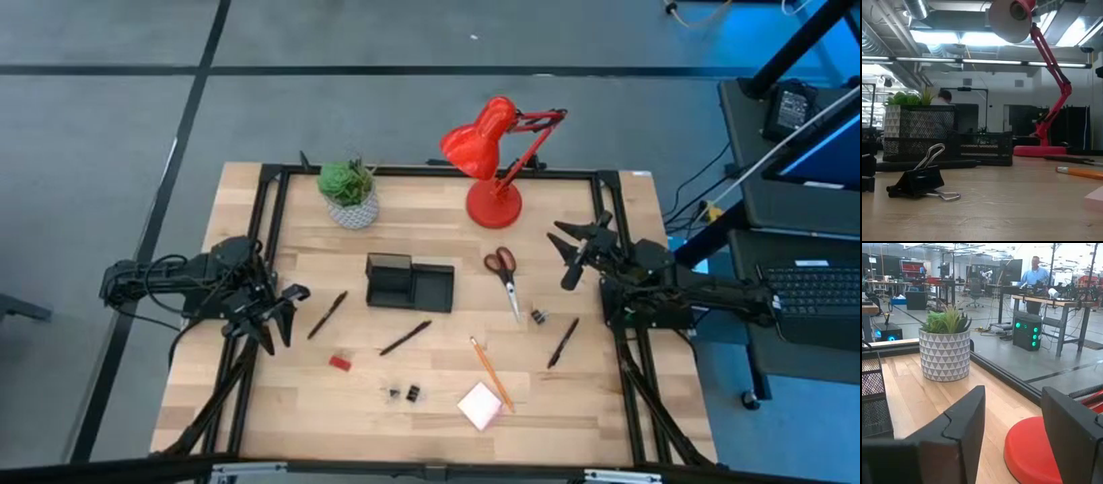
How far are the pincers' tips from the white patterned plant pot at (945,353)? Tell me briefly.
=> Roughly 43.3cm.
